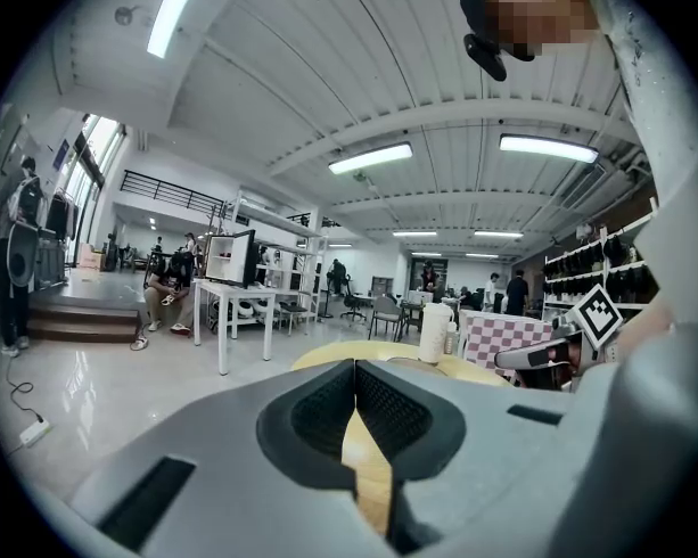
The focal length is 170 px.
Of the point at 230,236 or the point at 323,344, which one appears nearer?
the point at 230,236

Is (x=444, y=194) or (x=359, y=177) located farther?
(x=444, y=194)

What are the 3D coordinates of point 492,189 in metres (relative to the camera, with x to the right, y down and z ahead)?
(2.568, -1.605, 2.331)

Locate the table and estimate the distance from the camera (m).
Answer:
(325, 357), 0.479 m

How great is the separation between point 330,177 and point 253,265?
231.9 cm

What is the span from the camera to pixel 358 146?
2.12 m

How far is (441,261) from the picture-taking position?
4.82 metres

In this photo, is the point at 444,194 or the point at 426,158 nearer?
the point at 426,158

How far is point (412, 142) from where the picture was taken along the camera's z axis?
1.87 m

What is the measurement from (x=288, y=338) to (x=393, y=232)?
3.66 m

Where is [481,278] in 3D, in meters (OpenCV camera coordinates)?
(3.953, -0.010, 4.405)

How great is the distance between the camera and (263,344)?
2.03 meters

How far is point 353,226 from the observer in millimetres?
4940

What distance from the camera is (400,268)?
15.722 ft

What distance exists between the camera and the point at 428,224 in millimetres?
4515

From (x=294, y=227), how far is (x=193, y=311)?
218.8 centimetres

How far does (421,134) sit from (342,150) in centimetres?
109.1

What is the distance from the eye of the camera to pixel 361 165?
2049mm
